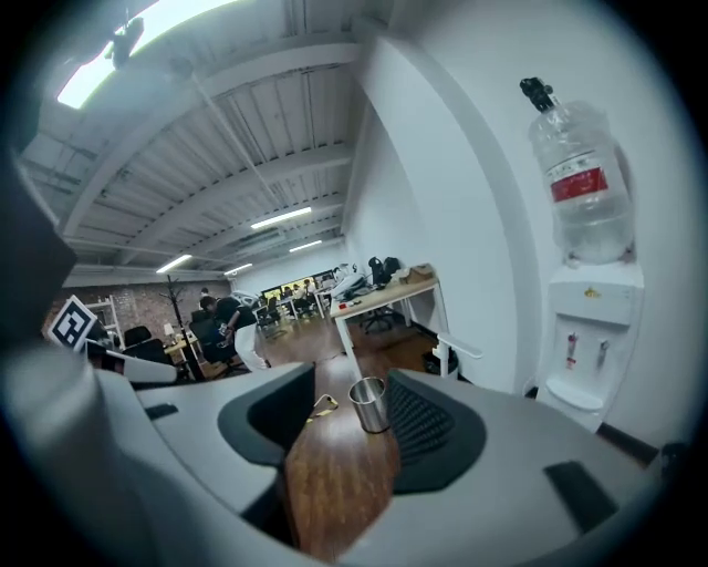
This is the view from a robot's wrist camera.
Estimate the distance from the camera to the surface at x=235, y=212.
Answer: 9.8 ft
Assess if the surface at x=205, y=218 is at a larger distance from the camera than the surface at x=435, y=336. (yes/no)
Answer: yes
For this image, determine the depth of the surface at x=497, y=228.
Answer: 1.7 ft
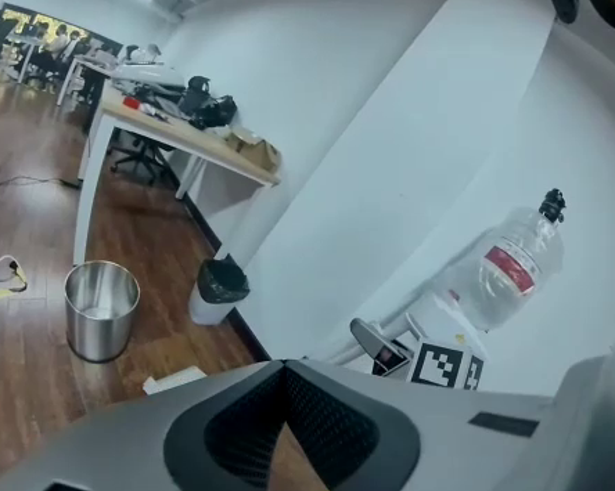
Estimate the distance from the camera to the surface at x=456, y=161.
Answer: 2.1 ft
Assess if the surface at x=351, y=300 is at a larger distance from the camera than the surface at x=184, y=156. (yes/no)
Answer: no
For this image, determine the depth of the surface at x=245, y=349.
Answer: 3.3 ft
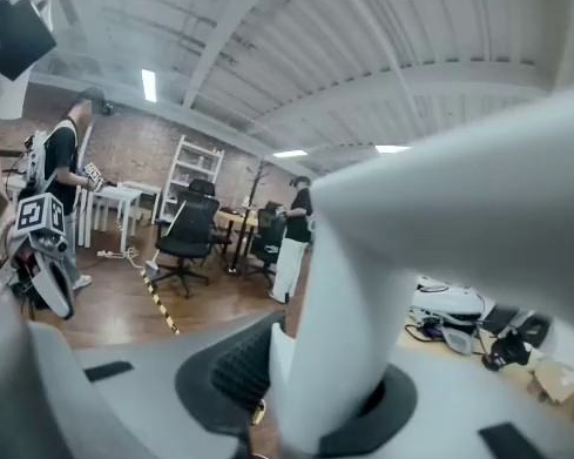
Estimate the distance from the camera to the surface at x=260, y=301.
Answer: 6.6 ft
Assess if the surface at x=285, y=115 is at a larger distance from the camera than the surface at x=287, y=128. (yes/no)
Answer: no
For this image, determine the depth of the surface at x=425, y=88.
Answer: 3.7 ft
